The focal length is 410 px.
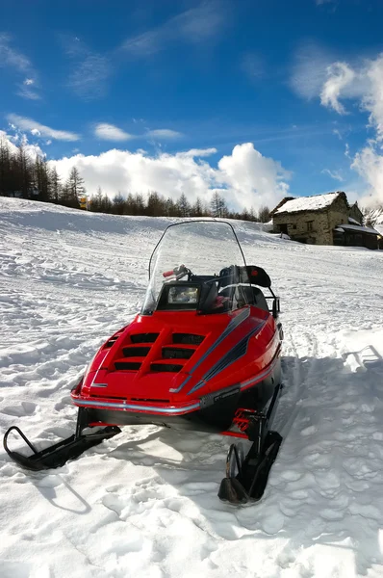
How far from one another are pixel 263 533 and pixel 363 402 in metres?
2.22

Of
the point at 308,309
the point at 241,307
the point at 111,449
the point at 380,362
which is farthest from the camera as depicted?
the point at 308,309

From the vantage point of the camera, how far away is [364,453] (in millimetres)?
3184

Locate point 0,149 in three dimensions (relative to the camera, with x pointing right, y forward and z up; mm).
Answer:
(-28963, 61625, 21084)

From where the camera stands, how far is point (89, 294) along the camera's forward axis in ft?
35.8

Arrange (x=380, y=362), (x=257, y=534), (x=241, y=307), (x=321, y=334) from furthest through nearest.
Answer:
(x=321, y=334), (x=380, y=362), (x=241, y=307), (x=257, y=534)

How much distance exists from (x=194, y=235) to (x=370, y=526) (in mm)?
3378

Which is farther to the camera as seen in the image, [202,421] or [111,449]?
[111,449]

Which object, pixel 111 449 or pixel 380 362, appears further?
pixel 380 362

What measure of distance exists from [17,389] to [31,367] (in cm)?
76

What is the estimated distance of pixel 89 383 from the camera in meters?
3.12

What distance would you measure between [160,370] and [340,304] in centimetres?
938

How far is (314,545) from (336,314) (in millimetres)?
7997

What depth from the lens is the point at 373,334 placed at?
683cm

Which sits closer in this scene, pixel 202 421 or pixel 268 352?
pixel 202 421

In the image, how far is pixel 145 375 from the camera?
304cm

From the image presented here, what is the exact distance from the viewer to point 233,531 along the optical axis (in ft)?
7.95

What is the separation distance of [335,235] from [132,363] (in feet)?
139

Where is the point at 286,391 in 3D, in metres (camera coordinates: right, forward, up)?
(1.11, 4.77, -1.20)

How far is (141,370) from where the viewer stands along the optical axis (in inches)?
121

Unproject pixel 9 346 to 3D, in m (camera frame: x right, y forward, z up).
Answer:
(-2.66, 5.93, -0.84)

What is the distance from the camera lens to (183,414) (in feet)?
9.14

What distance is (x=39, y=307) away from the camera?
871 cm
